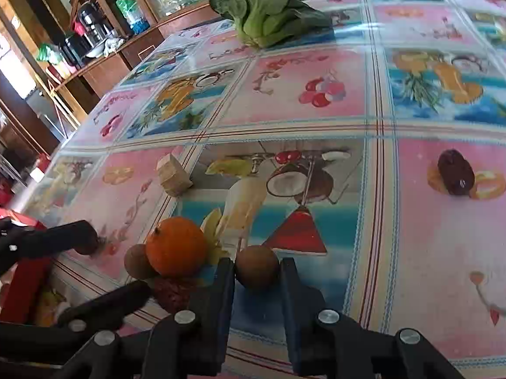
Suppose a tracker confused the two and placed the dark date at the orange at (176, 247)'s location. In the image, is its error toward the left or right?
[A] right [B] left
[B]
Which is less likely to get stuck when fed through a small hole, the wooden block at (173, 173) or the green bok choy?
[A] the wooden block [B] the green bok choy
[A]
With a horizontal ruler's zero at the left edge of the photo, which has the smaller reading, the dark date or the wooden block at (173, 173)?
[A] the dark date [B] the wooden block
[B]
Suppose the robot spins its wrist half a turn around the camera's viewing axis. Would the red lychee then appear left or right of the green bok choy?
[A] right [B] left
[A]
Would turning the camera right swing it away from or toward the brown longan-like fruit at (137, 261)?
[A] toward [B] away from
[B]
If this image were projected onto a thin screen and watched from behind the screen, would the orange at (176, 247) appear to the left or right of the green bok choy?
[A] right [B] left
[A]
